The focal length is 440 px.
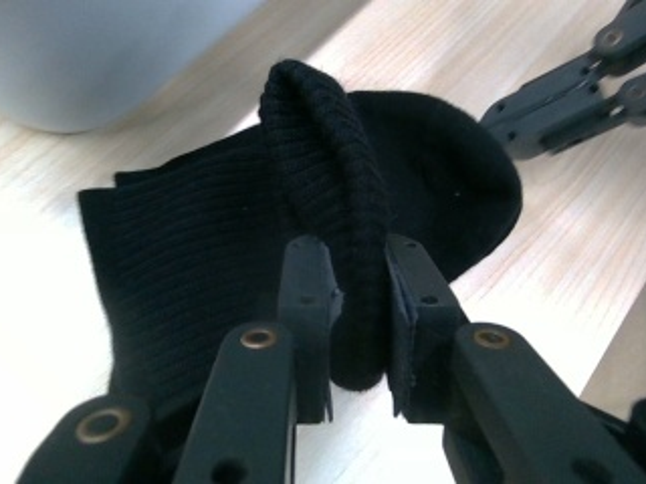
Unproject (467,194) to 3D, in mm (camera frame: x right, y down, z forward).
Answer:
(49, -16, 151)

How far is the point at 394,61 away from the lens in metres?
0.189

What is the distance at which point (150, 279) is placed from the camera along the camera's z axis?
117 millimetres

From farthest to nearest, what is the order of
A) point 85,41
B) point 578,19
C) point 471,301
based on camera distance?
point 578,19 > point 471,301 > point 85,41

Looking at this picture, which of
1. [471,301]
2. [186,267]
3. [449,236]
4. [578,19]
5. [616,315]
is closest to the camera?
[186,267]

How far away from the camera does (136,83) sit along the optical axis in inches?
5.25

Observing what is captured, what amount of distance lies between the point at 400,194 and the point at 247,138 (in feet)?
0.190

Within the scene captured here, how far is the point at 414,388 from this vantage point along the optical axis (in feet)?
0.254

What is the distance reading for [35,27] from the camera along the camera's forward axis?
8.6 cm

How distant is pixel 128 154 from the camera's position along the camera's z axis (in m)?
0.149

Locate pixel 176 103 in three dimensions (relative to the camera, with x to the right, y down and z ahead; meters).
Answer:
(-0.053, -0.050, 0.157)

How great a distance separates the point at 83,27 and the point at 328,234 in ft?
0.229

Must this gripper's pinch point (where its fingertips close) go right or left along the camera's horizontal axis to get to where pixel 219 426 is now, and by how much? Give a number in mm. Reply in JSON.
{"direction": "left", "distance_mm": 19}

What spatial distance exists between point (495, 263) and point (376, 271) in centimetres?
11.3

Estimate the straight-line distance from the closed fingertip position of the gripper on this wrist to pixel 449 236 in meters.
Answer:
0.055

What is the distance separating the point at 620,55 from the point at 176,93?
0.148 metres

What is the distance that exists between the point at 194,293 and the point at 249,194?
1.33 inches

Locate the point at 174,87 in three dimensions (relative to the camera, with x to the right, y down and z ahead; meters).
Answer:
(-0.054, -0.056, 0.158)

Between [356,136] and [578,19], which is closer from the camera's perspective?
[356,136]

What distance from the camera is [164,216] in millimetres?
124

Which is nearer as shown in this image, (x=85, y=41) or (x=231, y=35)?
(x=85, y=41)

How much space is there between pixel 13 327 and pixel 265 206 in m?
0.086

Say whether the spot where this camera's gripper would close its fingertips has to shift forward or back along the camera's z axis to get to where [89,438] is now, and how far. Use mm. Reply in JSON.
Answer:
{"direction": "back", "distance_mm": 62}

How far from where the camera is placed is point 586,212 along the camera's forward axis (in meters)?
0.208

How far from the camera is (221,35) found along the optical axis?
160 millimetres

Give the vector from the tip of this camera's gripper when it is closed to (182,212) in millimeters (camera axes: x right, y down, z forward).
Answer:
(-46, -16, 11)

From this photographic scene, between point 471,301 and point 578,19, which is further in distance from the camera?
point 578,19
